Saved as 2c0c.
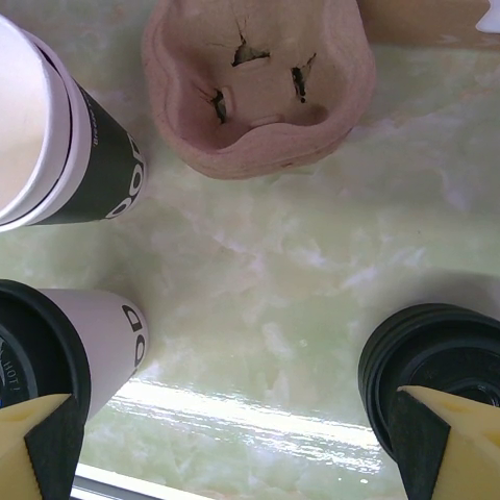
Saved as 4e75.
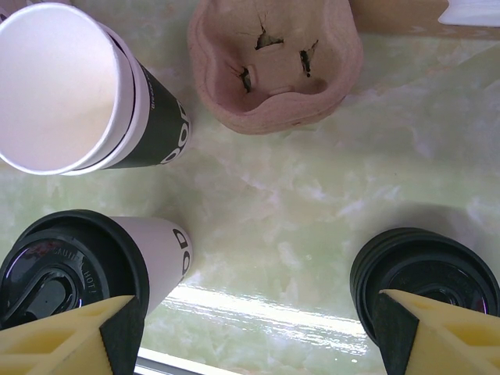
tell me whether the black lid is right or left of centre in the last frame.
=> right
